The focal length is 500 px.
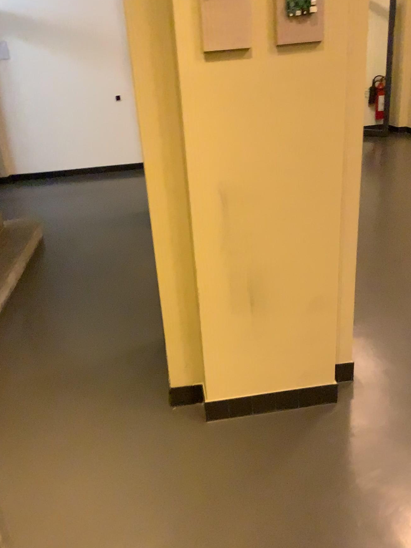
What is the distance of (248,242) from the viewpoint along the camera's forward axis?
1.83 meters

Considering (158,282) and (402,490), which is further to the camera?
(158,282)

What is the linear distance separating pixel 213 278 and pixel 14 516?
107cm

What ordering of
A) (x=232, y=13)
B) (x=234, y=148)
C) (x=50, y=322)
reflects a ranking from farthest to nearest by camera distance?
1. (x=50, y=322)
2. (x=234, y=148)
3. (x=232, y=13)

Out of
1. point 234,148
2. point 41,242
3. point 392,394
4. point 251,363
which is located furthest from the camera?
point 41,242

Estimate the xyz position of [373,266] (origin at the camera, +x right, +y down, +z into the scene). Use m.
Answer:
(1.18, -0.05, 3.56)

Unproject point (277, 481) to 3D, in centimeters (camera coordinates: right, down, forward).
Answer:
(25, 73, 178)

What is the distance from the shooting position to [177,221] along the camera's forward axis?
6.13 feet

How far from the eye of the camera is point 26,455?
198 cm

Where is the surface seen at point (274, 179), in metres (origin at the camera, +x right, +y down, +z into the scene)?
(0.24, -0.33, 1.75)

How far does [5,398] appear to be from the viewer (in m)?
2.35

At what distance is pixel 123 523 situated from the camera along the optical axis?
165cm

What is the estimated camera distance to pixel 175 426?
2.09 meters

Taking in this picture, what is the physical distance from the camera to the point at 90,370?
8.30 feet

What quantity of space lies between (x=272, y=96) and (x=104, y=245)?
2.82 metres

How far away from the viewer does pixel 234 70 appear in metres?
1.59

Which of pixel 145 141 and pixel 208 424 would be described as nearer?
pixel 145 141

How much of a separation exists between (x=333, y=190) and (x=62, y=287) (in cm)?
224

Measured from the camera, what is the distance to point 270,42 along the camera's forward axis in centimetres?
157

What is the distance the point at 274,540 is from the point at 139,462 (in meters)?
0.59

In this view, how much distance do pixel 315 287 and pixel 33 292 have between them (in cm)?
218

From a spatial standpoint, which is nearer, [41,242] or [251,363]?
[251,363]

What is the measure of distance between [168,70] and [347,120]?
675 mm
